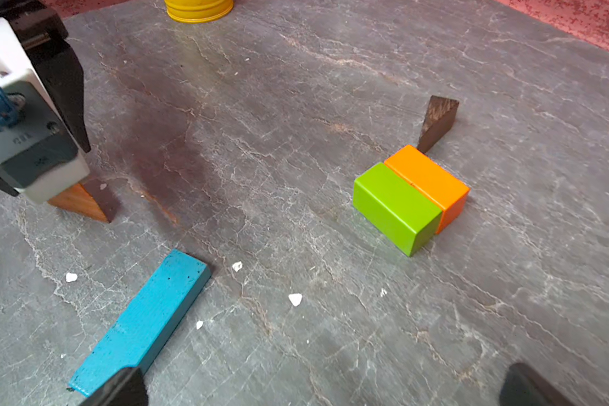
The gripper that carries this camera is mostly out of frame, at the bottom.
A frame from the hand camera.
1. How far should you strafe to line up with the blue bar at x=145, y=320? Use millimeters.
Left by 107 millimeters
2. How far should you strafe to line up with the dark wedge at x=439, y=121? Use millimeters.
Right by 103 millimeters
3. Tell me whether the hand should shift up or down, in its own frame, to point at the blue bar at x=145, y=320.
Down
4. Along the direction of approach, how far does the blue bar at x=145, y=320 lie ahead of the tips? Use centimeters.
Around 10.3 centimeters
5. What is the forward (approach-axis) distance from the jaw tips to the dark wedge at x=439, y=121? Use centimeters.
Around 25.0 centimeters
